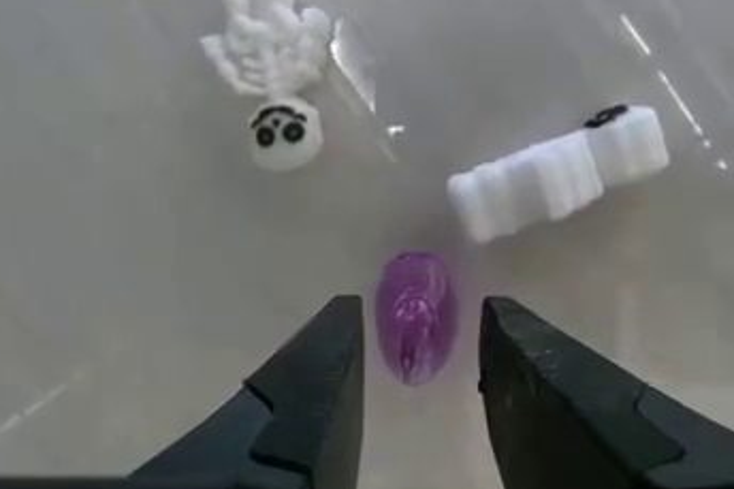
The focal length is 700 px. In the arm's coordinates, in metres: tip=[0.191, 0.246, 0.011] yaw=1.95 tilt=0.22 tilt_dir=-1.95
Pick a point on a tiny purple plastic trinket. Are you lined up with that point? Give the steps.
Tiny purple plastic trinket: pixel (415, 295)
Where the gripper would land: (442, 327)
Offset right in the image ≈ -0.005 m
Offset up in the image ≈ 0.004 m
Image right, in the arm's axes = (cos(yaw), sin(yaw)) = (cos(1.95), sin(1.95)) = (-0.370, 0.929)
Image up, in the arm's axes = (-sin(yaw), cos(yaw)) = (-0.929, -0.370)
Move = offset right × image right + offset up × image up = -0.005 × (-0.370, 0.929) + 0.004 × (-0.929, -0.370) = (-0.002, -0.006) m
Goal = tip + move = (0.191, 0.246) + (-0.002, -0.006) = (0.189, 0.240) m
Distance to move = √((-0.002)² + (-0.006)²) = 0.006 m
Lined up (within 0.02 m)? 0.006 < 0.02, so yes
